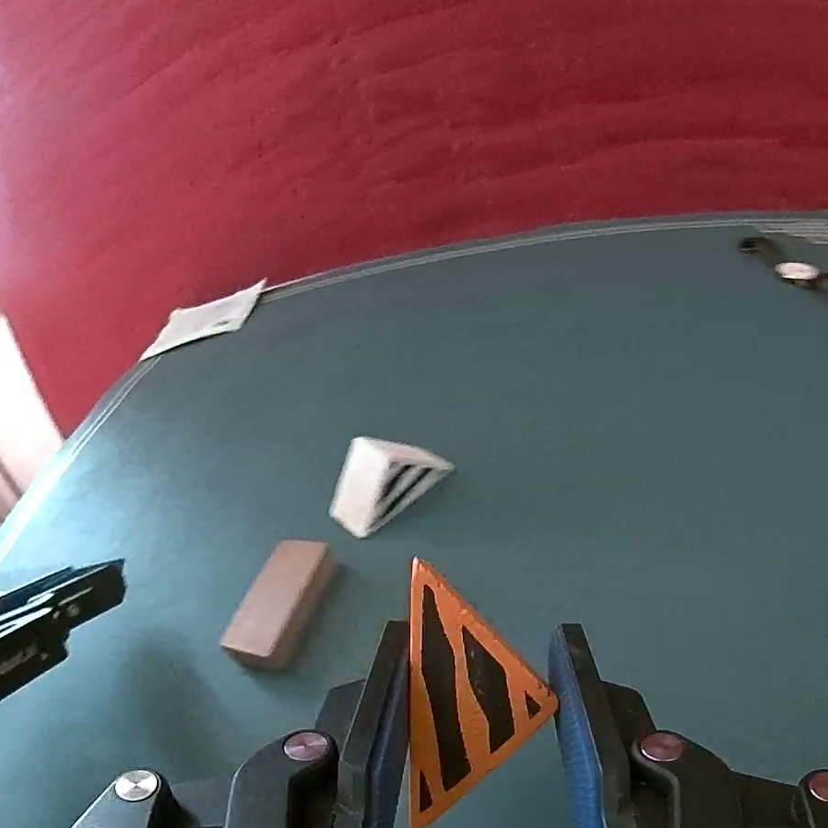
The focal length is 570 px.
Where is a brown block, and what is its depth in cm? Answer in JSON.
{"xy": [280, 605], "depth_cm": 21.6}
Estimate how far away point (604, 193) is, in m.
0.500
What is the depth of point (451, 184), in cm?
51.8
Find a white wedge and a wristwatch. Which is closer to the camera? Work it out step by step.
White wedge: pixel (386, 485), depth ~ 25.0 cm
Wristwatch: pixel (820, 276), depth ~ 32.7 cm
Comparison: 25.0 < 32.7
Closer to the camera: white wedge
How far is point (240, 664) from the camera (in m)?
0.214
